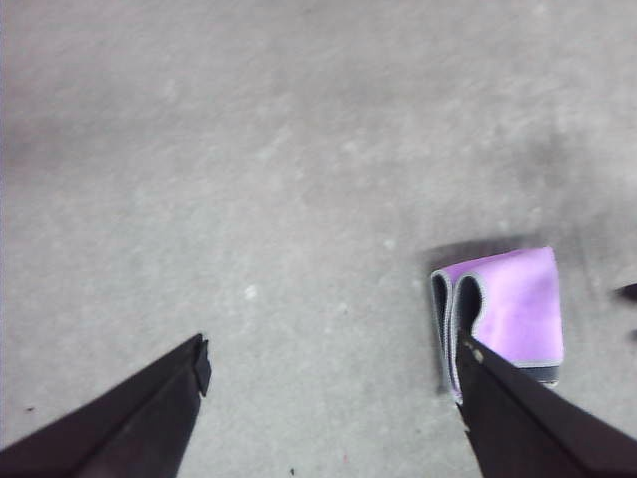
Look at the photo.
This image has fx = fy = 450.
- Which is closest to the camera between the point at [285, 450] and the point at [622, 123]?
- the point at [285, 450]
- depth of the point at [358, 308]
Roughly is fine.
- 38 cm
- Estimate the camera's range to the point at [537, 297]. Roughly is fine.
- 41 cm
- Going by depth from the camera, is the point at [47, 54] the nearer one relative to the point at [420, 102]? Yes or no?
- yes
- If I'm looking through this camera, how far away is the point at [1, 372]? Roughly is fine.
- 28 cm
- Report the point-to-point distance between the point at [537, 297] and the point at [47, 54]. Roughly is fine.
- 43 cm
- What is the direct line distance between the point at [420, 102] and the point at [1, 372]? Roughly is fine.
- 37 cm
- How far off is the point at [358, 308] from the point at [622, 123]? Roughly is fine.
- 39 cm
